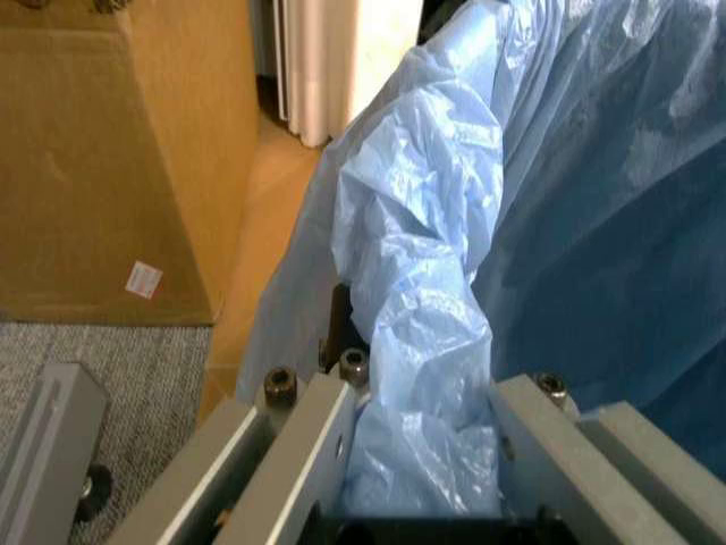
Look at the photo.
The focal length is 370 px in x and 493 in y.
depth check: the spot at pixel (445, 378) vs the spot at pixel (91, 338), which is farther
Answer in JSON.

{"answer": "spot at pixel (91, 338)"}

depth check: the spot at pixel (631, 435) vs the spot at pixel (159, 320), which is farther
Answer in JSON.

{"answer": "spot at pixel (159, 320)"}

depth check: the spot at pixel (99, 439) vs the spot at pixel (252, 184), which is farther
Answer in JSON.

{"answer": "spot at pixel (252, 184)"}

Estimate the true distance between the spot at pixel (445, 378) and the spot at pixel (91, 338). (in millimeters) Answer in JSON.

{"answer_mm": 498}

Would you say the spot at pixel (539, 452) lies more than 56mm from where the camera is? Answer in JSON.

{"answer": true}

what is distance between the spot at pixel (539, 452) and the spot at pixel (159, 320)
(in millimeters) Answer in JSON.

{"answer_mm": 468}

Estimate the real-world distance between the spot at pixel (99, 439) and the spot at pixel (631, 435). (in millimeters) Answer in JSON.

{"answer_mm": 463}

